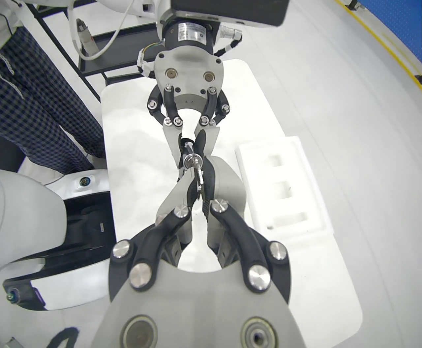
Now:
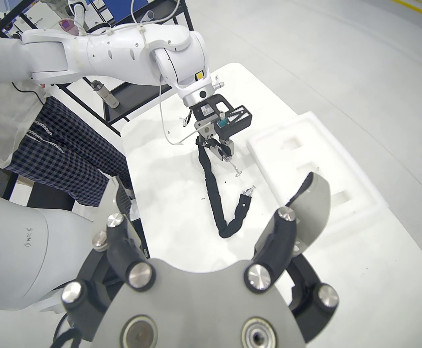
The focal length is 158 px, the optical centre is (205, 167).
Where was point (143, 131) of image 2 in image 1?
[128, 100]
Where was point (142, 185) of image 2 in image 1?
[118, 162]
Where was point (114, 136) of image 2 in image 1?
[82, 88]
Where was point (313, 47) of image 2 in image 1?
[307, 67]
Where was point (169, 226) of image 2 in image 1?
[141, 211]
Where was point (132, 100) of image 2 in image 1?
[117, 56]
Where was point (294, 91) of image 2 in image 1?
[280, 103]
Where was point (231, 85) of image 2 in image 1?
[233, 84]
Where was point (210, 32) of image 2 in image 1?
hidden
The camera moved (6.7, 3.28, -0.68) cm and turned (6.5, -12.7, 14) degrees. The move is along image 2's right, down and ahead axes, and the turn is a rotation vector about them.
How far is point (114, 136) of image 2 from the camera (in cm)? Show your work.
In image 1: (82, 88)
Lens distortion: too large to triangulate
Estimated depth ≈ 161.0 cm
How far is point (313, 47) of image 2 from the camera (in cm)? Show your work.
In image 1: (307, 67)
Lens distortion: too large to triangulate
Estimated depth ≈ 135.5 cm
